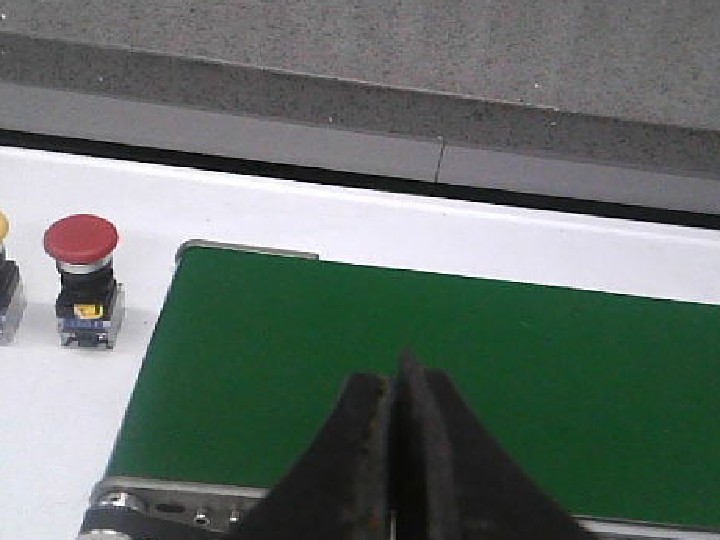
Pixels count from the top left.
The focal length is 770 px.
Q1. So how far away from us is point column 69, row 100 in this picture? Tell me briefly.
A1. 58.0 cm, roughly.

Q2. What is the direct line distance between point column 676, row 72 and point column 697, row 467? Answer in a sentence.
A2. I get 37.1 cm.

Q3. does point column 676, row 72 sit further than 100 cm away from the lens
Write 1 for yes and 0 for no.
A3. 0

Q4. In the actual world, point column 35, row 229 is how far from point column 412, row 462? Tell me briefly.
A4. About 49.0 cm, straight-line.

